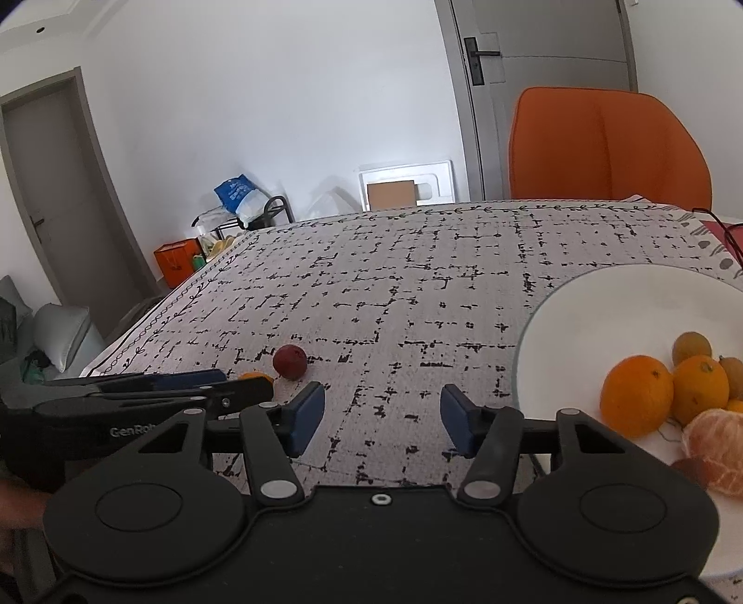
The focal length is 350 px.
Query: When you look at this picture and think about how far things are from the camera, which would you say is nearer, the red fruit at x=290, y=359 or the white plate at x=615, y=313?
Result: The white plate.
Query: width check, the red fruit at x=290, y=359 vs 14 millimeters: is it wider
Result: Yes.
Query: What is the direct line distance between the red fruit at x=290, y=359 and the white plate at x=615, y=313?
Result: 21.8 centimeters.
